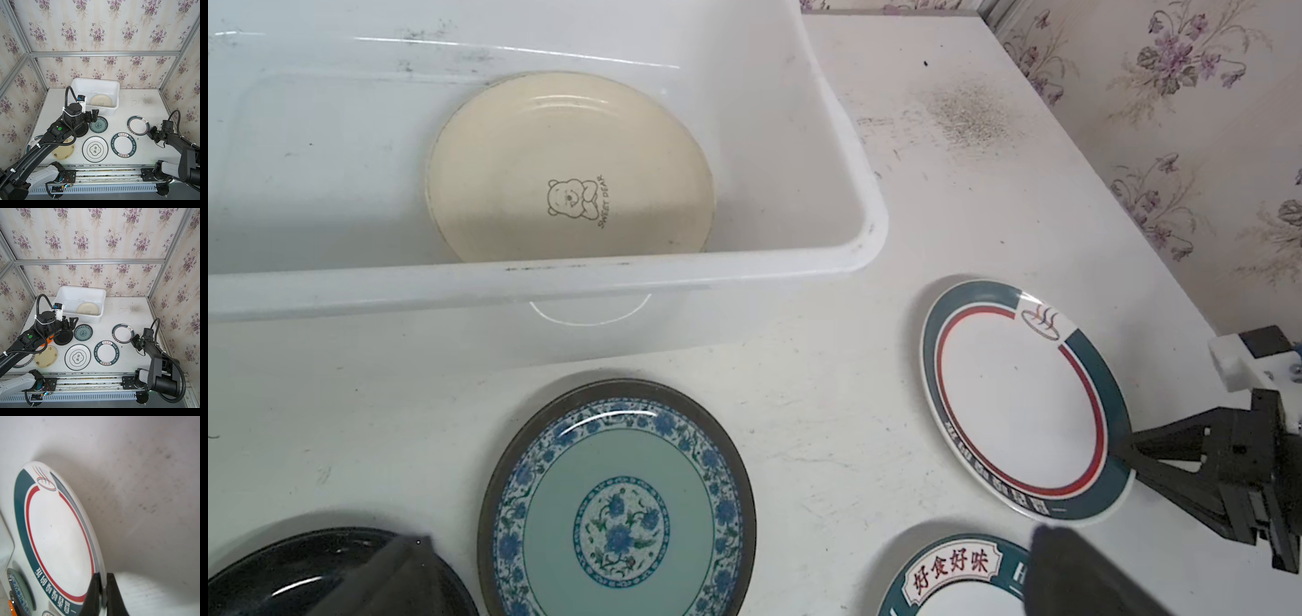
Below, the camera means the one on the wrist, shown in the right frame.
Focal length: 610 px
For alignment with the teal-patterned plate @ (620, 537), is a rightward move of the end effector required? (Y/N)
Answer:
N
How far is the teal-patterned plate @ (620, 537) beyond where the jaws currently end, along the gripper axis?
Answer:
roughly 0.167 m
